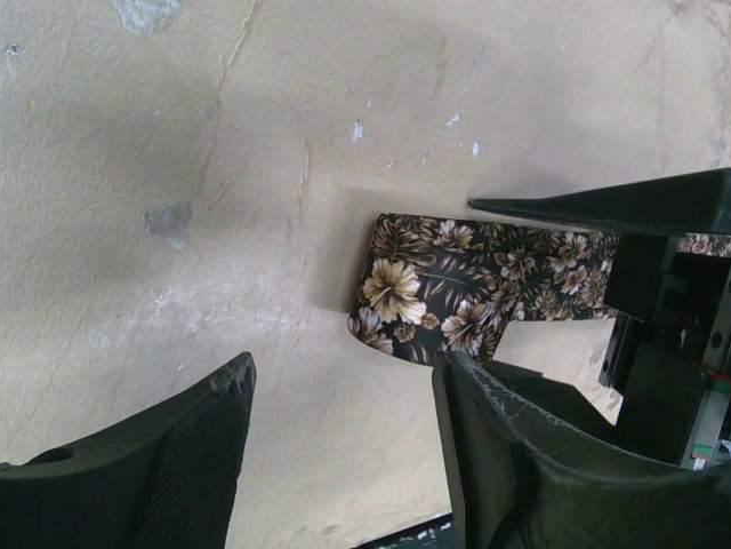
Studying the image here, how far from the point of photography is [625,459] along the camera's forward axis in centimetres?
6.9

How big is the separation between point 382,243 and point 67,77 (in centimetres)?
12.3

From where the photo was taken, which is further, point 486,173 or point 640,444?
point 486,173

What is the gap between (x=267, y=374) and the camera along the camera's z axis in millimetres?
217

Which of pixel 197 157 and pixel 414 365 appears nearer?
pixel 197 157

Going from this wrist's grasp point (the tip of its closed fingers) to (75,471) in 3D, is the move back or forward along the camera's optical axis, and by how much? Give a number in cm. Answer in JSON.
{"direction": "back", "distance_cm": 8.5}

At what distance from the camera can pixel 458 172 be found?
0.806 ft

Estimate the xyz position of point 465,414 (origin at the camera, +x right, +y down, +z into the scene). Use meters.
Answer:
(0.024, 0.033, 0.116)

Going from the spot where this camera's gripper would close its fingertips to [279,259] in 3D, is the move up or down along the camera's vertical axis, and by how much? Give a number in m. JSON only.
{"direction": "up", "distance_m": 0.033}

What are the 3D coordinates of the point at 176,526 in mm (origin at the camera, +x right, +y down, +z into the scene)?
(-35, 46, 90)

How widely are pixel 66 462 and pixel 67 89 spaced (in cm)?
12.6

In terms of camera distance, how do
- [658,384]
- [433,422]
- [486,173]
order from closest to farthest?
[658,384] < [486,173] < [433,422]

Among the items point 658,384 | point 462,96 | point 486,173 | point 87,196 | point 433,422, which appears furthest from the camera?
point 433,422

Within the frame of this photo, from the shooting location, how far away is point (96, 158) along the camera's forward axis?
160mm

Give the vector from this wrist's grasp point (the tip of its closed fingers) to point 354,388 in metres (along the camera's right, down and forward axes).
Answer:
(-0.002, 0.031, 0.099)

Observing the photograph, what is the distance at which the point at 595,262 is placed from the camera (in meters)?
0.311

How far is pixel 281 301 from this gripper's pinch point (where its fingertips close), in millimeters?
72

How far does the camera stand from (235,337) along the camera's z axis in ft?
0.670

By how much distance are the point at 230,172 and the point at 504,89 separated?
14.7 centimetres

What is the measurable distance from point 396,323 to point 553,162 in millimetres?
153

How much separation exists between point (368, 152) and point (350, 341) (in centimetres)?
8.9

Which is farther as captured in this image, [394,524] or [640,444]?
[394,524]

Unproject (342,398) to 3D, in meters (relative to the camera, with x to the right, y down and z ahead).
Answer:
(-0.011, 0.062, 0.245)

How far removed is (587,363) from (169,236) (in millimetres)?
318

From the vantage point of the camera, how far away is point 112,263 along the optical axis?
0.171 m

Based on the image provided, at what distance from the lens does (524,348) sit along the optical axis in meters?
0.320

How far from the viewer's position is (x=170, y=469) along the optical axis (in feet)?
0.288
